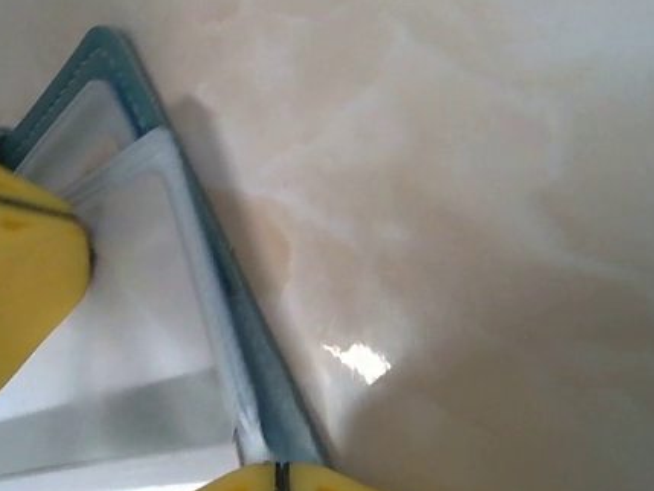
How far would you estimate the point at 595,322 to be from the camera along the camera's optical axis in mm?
74

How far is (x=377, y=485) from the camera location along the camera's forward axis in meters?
0.094

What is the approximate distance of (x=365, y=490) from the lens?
7.8cm

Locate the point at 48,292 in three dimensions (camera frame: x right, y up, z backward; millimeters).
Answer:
(-50, -8, -103)

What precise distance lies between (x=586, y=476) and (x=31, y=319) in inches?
3.49

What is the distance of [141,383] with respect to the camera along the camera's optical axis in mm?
112

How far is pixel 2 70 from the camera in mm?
138

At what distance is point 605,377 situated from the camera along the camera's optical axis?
0.074 meters

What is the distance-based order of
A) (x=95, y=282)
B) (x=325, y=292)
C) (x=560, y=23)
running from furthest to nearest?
1. (x=95, y=282)
2. (x=325, y=292)
3. (x=560, y=23)

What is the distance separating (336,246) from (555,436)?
0.040 m

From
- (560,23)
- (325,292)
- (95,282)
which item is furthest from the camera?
(95,282)

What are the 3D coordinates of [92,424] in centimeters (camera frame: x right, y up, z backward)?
(-5.0, -3.8, -12.1)

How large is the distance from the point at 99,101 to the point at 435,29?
6.8 centimetres

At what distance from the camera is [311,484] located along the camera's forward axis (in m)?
0.082

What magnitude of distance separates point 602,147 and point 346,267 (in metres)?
0.038

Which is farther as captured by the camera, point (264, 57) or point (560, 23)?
point (264, 57)

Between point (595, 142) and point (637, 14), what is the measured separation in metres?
0.014

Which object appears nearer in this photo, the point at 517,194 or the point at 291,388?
the point at 517,194

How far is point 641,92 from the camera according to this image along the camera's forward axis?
0.227 ft

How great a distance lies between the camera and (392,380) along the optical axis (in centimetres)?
9.1

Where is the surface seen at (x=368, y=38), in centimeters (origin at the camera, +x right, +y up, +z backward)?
(0.6, 2.9, -8.6)

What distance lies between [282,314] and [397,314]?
0.021 metres

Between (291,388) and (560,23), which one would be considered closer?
(560,23)
